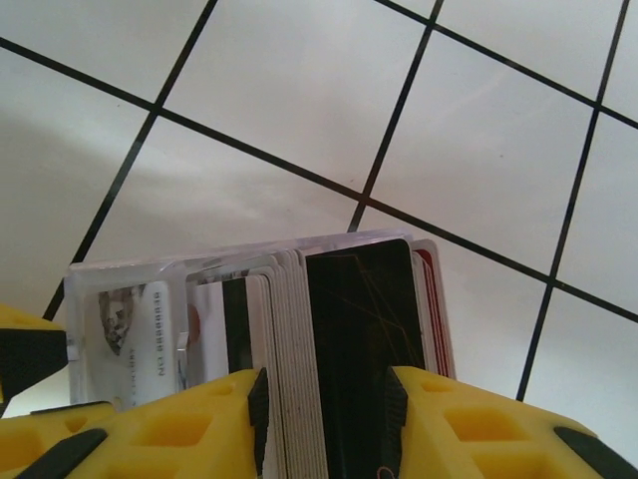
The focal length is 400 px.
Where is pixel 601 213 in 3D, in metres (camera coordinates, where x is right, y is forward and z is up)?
(0.145, 0.199, 0.016)

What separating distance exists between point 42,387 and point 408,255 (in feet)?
0.477

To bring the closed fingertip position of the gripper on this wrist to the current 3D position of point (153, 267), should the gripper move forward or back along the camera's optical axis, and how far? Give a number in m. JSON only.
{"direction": "forward", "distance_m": 0.026}

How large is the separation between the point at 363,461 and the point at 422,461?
3.8 cm

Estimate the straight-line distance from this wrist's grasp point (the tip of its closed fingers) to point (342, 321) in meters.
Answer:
0.017

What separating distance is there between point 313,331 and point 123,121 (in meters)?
0.129

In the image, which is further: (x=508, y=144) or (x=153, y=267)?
(x=508, y=144)

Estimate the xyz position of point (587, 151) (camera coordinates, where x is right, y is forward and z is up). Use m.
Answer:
(0.140, 0.203, 0.048)

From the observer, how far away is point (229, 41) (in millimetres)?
180

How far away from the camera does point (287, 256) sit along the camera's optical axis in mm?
108

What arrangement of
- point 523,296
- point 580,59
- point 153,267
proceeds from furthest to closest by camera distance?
1. point 580,59
2. point 523,296
3. point 153,267

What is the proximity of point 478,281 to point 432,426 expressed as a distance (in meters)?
0.132

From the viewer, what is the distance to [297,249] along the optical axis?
4.28 inches

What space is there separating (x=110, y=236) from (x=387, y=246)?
0.118 meters

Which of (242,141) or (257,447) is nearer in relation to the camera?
(257,447)

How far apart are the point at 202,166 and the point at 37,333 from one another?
0.087 metres

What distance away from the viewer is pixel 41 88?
164 mm

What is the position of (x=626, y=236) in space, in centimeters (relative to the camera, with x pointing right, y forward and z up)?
(15.8, 20.0, 0.4)

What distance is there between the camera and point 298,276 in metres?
0.106

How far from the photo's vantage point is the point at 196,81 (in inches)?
6.90

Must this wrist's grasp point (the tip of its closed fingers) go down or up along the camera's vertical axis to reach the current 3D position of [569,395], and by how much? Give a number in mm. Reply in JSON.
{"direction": "down", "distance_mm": 37}

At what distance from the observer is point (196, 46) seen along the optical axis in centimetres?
17.8

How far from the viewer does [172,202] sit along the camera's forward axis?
0.167 m

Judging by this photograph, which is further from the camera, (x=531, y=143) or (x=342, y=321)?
(x=531, y=143)

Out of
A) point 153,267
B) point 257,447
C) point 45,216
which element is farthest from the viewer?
point 45,216

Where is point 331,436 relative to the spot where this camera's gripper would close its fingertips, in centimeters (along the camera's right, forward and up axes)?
(0.1, 0.7, -1.5)

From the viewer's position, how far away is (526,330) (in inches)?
7.23
